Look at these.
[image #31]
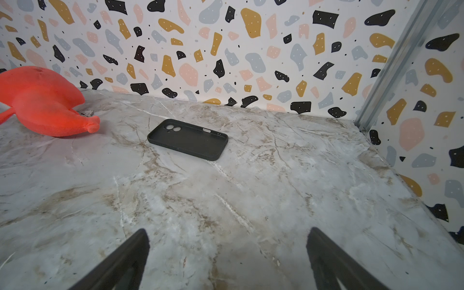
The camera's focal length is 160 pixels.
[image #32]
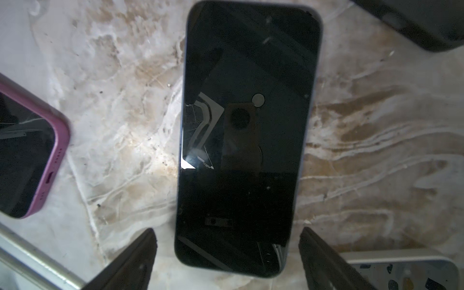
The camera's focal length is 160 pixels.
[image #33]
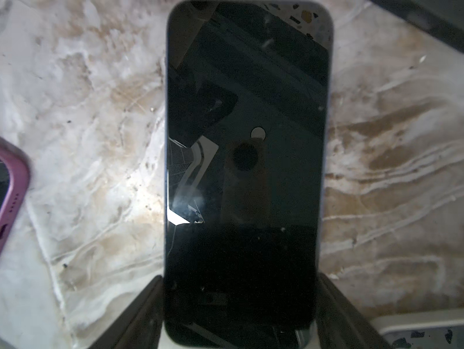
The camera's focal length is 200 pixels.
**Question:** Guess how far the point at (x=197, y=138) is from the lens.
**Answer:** 89 mm

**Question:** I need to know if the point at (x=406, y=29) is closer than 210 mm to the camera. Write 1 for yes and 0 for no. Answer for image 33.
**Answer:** 1

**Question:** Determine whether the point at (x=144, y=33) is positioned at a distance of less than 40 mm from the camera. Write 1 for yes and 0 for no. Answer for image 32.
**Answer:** 0

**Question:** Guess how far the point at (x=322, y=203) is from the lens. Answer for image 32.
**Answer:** 103 mm

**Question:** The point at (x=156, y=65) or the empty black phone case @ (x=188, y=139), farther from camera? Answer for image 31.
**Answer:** the point at (x=156, y=65)

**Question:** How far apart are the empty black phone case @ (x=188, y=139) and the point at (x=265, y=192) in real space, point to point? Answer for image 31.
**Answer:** 179 mm

